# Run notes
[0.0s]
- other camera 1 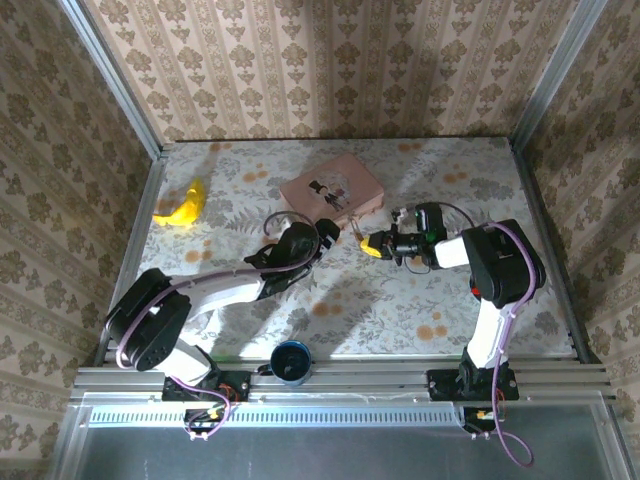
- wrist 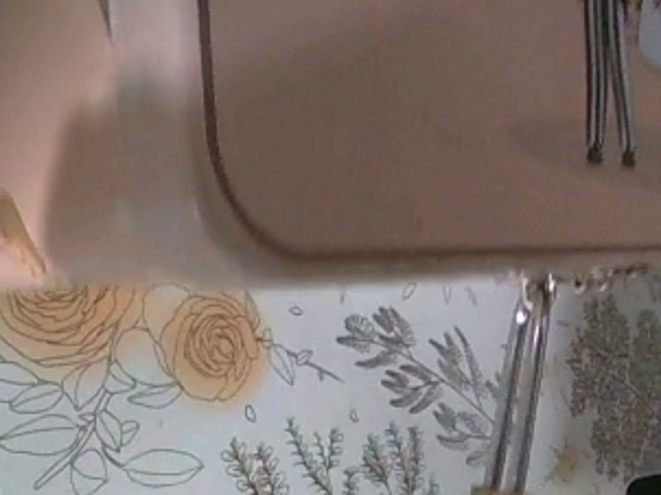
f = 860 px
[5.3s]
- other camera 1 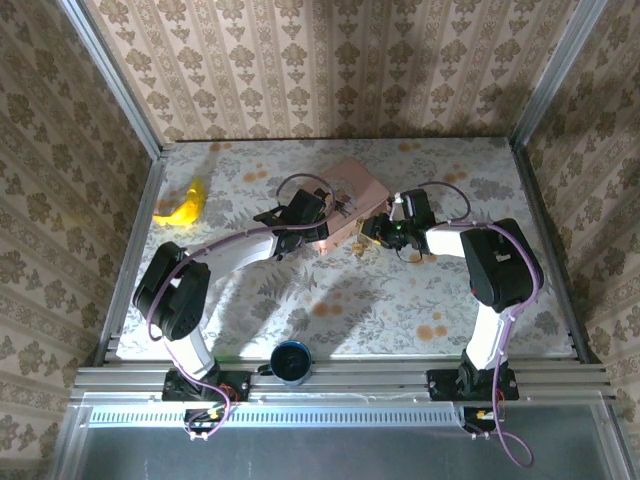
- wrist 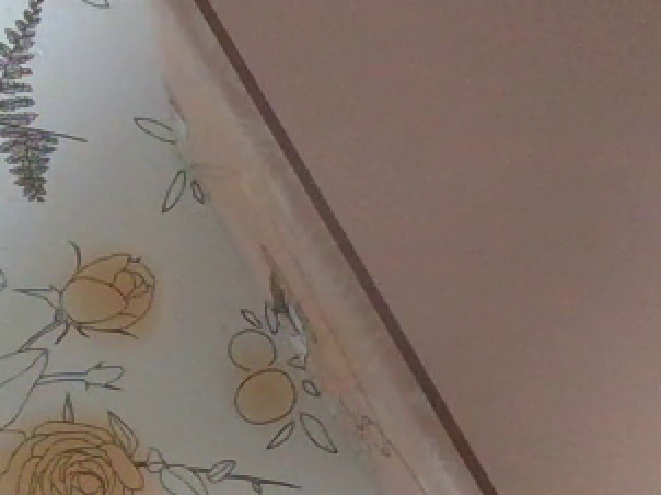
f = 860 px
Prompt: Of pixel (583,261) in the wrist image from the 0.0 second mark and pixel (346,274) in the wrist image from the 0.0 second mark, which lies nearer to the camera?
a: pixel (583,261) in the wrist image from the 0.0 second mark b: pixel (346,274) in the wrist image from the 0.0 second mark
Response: b

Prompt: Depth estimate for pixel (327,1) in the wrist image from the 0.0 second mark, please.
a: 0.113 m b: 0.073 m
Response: a

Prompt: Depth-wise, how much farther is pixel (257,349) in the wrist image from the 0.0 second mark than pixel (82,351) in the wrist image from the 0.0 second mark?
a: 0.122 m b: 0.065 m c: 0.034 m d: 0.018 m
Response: c

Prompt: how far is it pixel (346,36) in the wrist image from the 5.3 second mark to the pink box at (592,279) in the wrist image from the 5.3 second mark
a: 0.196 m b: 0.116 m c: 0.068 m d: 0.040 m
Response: d

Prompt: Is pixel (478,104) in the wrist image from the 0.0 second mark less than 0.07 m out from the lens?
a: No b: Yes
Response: a

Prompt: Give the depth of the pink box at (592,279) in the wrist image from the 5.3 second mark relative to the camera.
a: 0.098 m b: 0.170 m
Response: a

